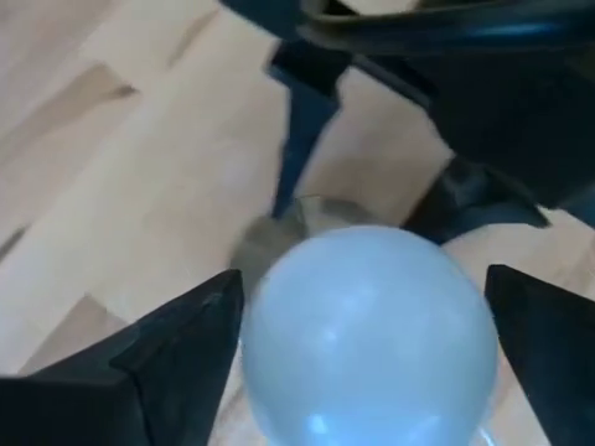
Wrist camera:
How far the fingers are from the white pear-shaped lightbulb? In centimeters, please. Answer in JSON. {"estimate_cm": 1.6}
